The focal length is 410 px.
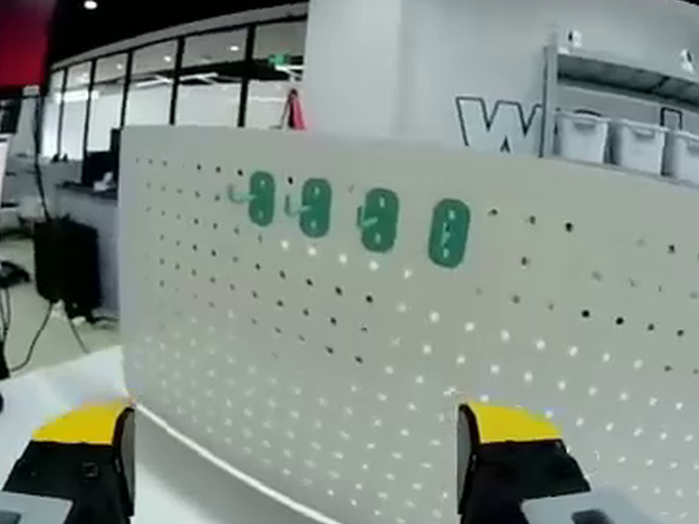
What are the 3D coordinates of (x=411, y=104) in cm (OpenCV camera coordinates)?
(44.9, -106.2, 261.3)

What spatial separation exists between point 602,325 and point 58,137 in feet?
21.011

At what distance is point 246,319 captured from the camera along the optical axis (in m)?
0.354

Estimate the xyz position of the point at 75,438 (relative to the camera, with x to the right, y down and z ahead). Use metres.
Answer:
(-0.063, 0.045, 0.075)

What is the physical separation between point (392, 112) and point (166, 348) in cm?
231.9

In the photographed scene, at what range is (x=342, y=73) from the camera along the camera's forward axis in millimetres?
2506

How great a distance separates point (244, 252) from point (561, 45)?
6.666 ft

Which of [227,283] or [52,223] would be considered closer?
[227,283]

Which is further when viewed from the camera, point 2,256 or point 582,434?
point 2,256

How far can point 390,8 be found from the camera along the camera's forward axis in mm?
2283

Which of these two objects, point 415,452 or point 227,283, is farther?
point 227,283

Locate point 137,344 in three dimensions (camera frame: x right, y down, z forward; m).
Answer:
(-0.257, 0.108, 0.445)

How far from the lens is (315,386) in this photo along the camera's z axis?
33.4cm

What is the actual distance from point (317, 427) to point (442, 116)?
2.550m

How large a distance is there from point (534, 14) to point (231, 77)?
2.986m

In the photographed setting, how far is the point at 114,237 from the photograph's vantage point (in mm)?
2123

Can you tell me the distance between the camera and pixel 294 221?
313mm

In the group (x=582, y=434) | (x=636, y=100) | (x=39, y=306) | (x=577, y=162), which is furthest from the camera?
(x=39, y=306)

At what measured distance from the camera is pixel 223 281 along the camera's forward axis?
14.10 inches

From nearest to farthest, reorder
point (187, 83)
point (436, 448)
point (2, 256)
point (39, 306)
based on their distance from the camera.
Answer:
point (436, 448)
point (39, 306)
point (2, 256)
point (187, 83)

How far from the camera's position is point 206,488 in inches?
14.81

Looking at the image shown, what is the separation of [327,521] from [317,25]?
288.6cm

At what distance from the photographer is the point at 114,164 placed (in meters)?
2.421
